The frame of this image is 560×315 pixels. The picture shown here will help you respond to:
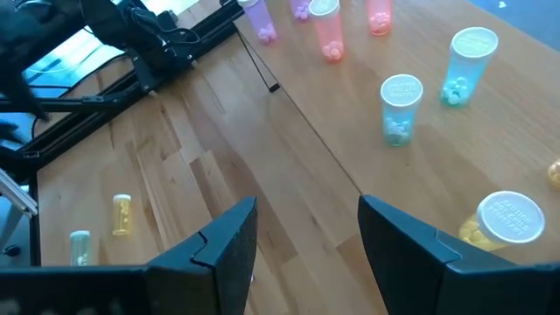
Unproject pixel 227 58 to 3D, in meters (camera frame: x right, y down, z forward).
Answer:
(-0.118, -0.201, 0.568)

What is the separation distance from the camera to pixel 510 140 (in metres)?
0.212

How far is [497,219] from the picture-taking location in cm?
14.0

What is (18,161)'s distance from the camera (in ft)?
1.857

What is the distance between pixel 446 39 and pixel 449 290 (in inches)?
10.95

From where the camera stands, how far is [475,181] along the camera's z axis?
20.8 cm

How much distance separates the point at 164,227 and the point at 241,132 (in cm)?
19.5

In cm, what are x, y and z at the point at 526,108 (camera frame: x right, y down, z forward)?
(18.8, -3.9, 21.9)

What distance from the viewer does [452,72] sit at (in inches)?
8.18

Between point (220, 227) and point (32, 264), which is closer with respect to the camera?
point (220, 227)

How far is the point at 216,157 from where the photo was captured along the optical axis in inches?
18.61

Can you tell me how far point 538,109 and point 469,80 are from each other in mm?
63

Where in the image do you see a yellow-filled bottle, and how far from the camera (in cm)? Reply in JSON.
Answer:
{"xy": [501, 221], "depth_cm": 13.9}

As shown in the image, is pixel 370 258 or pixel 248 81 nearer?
pixel 370 258

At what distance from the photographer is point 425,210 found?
21.0 cm

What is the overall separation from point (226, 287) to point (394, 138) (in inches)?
7.84

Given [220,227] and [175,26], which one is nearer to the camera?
[220,227]

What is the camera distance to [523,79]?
9.03 inches
